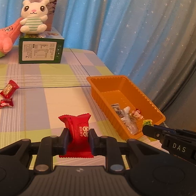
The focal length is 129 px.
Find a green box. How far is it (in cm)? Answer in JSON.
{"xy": [41, 50], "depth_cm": 52.5}
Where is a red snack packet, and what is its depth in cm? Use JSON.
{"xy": [78, 129], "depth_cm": 15.1}
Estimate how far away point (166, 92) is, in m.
1.17
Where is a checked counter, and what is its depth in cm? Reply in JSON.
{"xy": [41, 98], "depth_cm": 41.8}
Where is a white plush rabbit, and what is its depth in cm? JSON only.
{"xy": [33, 17], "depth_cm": 44.3}
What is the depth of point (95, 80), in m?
0.47
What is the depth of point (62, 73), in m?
0.55
